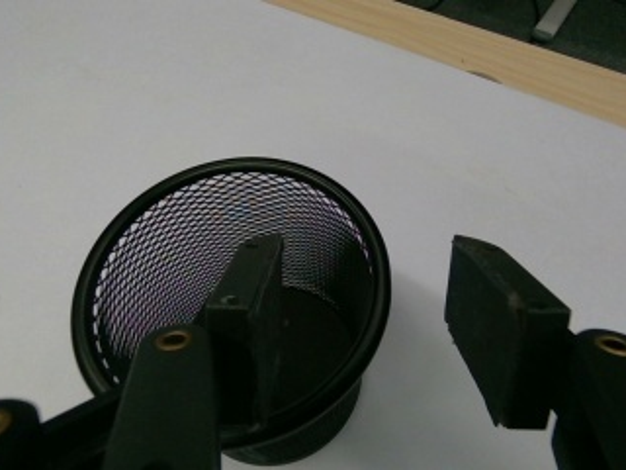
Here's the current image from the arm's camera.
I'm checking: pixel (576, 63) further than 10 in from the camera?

Yep.

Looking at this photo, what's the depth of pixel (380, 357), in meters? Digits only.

0.204

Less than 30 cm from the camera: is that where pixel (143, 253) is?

Yep.

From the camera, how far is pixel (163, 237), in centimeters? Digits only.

15.1

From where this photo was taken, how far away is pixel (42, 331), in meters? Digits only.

0.219

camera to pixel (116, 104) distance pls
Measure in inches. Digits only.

12.1

